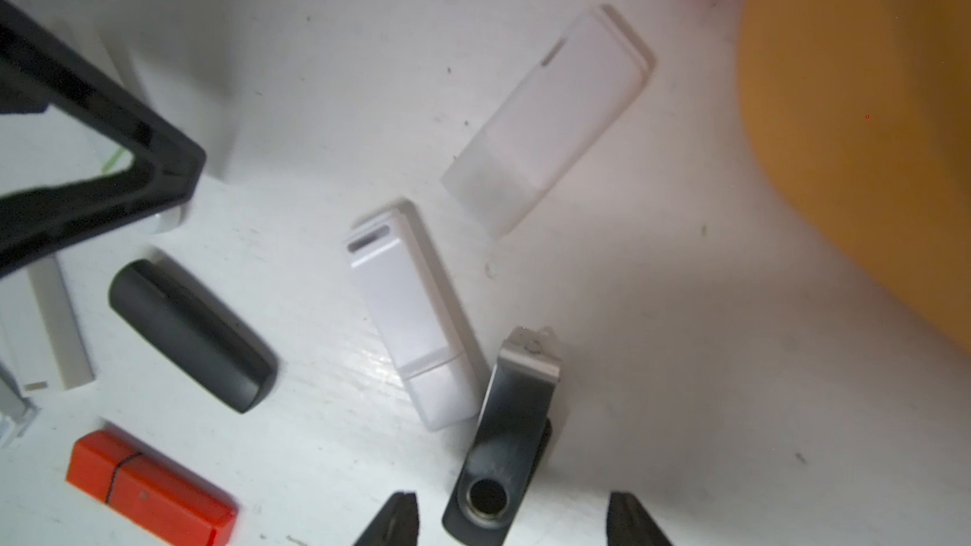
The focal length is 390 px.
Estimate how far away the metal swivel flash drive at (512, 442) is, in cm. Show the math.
Actual size ≈ 1.9 cm
Edge pixels: (476, 430), (544, 453)
Size in pixels = sqrt((544 - 476)^2 + (453 - 430)^2) = 72 px
Distance = focal length * actual size / size in pixels = 390 * 1.9 / 72 = 10.3 cm
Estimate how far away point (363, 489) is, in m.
0.12
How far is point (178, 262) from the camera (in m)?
0.11
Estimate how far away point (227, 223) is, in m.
0.11
